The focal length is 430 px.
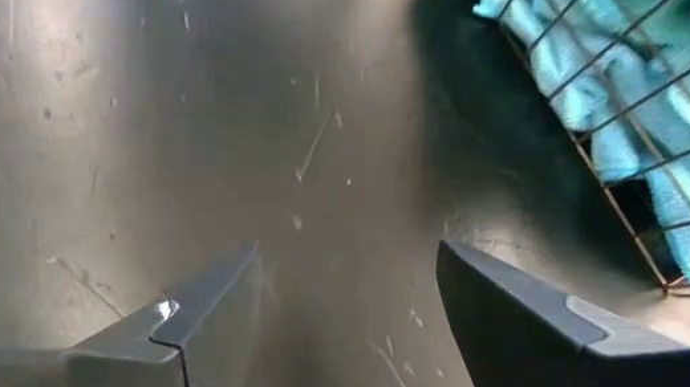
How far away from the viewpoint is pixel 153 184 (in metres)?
0.16

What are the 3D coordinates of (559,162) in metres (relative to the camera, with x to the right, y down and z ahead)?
(0.114, -0.017, 0.236)

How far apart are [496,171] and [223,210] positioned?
0.14 meters

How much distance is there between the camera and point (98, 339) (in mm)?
59

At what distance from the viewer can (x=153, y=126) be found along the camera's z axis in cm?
16.7

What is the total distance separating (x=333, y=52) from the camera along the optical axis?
8.40 inches

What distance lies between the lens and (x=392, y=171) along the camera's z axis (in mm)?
198

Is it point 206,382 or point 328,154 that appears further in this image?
point 328,154

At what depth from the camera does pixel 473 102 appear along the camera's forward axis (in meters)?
0.23

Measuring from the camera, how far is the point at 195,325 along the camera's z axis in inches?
2.47

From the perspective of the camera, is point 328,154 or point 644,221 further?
point 644,221

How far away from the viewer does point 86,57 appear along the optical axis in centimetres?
16.9

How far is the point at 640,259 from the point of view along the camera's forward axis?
0.749ft

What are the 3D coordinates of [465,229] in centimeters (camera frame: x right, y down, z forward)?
(5.4, 1.7, 19.9)

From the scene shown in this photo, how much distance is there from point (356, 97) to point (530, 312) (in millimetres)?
153

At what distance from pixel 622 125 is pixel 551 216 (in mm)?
56

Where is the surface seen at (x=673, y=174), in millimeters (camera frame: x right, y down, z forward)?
(149, -9, 203)

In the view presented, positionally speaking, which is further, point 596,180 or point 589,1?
point 596,180

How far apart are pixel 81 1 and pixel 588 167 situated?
0.862 ft

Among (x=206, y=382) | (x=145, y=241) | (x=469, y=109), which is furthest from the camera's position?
(x=469, y=109)

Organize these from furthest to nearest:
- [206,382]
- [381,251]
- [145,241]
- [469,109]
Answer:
[469,109] → [381,251] → [145,241] → [206,382]

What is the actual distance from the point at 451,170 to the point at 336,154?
0.06 metres

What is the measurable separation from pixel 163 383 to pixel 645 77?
0.23m
